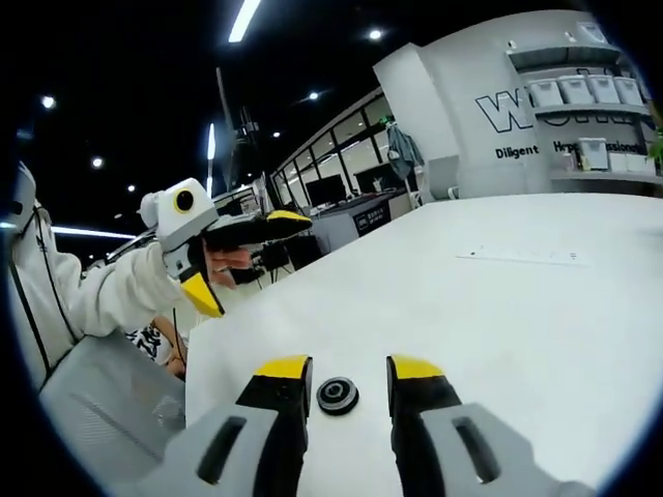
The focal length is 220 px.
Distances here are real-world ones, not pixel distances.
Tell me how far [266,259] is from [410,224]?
11.110 ft

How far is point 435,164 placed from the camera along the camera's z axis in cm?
211.4

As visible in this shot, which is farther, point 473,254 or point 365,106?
point 365,106

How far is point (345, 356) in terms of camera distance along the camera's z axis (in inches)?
10.27

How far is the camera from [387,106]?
2.98 metres

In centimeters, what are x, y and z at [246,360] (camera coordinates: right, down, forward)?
(-16.1, 17.7, 30.6)

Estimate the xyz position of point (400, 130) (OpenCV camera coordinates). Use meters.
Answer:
(0.660, -1.417, 2.173)

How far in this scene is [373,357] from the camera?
0.24m

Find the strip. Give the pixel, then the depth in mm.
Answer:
(524, 254), 307 mm

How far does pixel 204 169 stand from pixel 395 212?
408.0cm

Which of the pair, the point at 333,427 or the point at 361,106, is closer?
the point at 333,427

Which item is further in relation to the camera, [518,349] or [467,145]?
[467,145]

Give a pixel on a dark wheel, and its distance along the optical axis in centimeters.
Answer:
(337, 396), 18.0 centimeters

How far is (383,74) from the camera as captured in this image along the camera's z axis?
199.7 cm

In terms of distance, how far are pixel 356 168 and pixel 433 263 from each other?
403.4 cm

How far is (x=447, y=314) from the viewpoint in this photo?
0.876 ft

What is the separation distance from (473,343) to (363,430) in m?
0.15

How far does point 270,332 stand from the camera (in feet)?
1.23

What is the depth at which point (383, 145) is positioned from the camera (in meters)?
3.44
